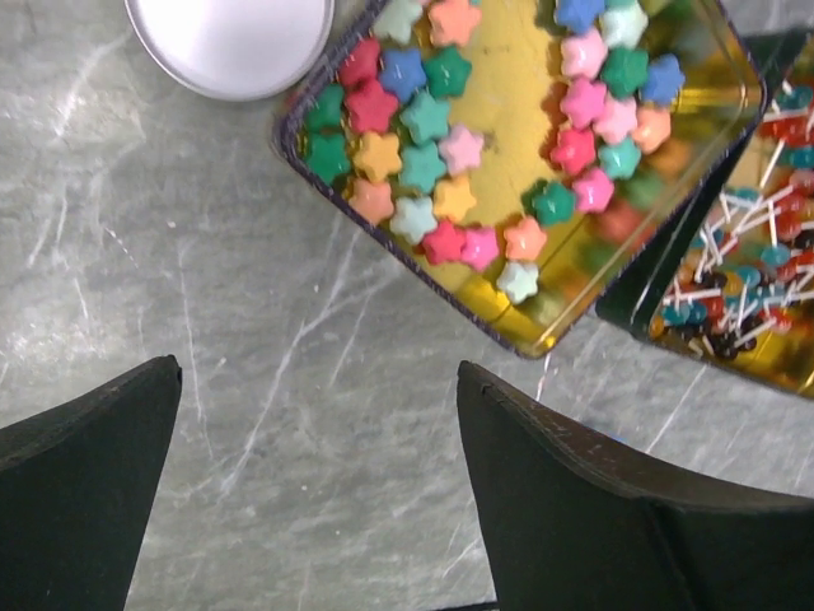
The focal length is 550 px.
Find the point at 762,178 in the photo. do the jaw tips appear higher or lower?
Lower.
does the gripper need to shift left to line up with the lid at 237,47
Yes.
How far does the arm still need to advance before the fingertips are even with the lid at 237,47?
15.8 cm.
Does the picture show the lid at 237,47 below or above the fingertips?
Above.
